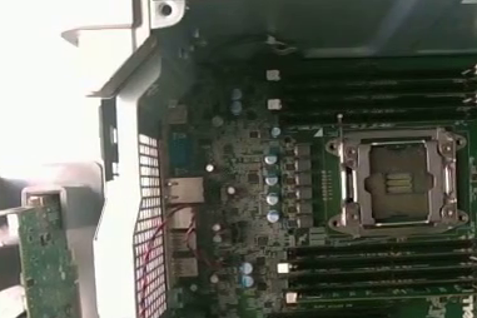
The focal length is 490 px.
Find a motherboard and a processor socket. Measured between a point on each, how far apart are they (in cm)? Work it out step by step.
Motherboard: at (394, 198), depth ≈ 35.8 cm
Processor socket: at (397, 173), depth ≈ 35.8 cm
Offset across the image ≈ 1.8 cm
Depth offset = 35.8 - 35.8 = 0.0 cm
Total distance = √(offset across the image² + depth offset²) = √(1.8² + 0.0²) = 1.8 cm
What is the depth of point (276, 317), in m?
0.35
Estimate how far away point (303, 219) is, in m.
0.35
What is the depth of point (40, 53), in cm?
36.8
